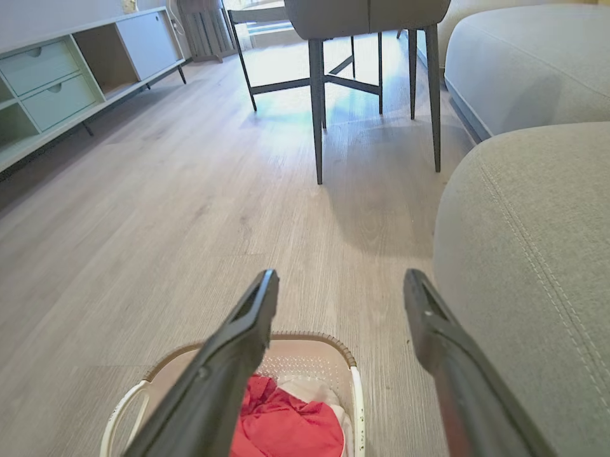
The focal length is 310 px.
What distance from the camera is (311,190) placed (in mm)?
1025

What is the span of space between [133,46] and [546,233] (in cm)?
241.0

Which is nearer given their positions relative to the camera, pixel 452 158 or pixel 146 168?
pixel 452 158

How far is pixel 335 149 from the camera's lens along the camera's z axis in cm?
121.7

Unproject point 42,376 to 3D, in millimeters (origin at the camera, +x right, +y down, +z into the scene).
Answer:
(-537, 305, 682)

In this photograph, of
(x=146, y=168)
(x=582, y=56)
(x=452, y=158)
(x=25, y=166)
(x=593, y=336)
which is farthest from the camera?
(x=25, y=166)

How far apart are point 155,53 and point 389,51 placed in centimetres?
158.5

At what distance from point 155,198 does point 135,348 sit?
64.9 cm

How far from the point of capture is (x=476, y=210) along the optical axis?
0.34m

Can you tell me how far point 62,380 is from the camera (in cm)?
66.3

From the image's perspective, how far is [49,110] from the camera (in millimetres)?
1506

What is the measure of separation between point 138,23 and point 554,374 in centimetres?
259.8

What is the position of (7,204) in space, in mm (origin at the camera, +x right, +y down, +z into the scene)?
(-1277, -106, 1439)

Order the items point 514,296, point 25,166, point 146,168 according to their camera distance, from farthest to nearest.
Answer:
1. point 25,166
2. point 146,168
3. point 514,296

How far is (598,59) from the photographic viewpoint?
0.53 m

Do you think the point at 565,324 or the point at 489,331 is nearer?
the point at 565,324

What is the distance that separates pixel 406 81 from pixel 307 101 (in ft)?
1.80

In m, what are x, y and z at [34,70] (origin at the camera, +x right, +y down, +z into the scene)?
(-1.175, -0.689, 1.435)

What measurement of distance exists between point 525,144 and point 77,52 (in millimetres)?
2036

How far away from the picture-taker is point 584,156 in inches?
11.41

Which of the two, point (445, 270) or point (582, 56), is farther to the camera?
point (582, 56)

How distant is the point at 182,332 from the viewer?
27.29 inches

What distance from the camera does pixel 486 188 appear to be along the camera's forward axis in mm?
341
